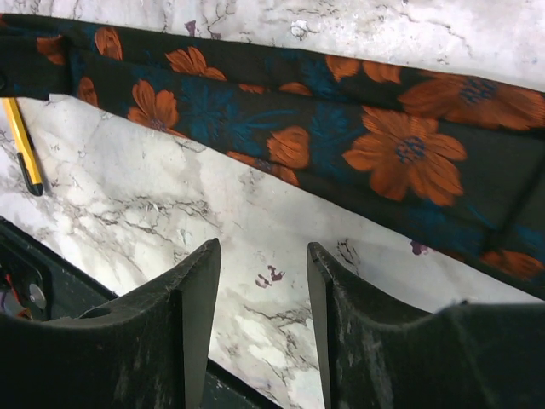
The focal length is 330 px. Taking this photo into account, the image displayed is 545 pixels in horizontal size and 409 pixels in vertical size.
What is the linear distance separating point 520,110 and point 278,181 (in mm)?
101

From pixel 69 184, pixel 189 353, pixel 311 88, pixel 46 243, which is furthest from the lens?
pixel 46 243

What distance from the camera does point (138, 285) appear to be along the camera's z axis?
10.26 inches

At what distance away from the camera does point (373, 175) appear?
13.5cm

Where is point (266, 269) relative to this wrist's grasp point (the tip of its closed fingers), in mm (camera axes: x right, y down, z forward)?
(1, 16, 39)

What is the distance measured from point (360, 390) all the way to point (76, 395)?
5.0 centimetres

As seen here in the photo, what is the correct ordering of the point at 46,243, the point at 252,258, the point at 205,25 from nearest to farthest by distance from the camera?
the point at 205,25
the point at 252,258
the point at 46,243

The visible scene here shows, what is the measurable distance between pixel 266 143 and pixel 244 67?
3.6 cm

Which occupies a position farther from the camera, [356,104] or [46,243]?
[46,243]

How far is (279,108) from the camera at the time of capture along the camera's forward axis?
0.149 metres

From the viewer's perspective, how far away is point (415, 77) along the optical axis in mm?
118

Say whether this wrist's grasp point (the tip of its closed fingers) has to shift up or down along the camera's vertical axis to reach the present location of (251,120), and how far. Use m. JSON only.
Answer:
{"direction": "up", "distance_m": 0.060}

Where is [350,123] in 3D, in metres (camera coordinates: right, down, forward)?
(0.030, -0.034, 0.135)

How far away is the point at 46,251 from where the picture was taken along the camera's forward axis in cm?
33.6

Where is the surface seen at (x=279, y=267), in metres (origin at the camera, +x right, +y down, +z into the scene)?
(0.002, 0.033, 0.183)

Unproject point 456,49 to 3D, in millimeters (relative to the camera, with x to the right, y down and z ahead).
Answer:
(63, -55, 116)

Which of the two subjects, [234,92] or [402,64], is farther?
[234,92]

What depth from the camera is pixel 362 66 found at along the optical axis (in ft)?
0.417

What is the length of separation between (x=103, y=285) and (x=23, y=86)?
17.1 centimetres

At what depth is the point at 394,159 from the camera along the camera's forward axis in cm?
12.9

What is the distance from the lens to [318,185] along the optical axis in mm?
152

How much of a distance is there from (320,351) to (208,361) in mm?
162

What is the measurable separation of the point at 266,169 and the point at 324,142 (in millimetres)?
36

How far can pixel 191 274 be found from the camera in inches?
4.10

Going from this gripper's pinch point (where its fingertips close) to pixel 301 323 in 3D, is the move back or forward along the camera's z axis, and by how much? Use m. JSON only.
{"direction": "forward", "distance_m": 0.036}

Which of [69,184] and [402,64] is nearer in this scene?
[402,64]

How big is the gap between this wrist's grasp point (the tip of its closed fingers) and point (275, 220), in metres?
0.030
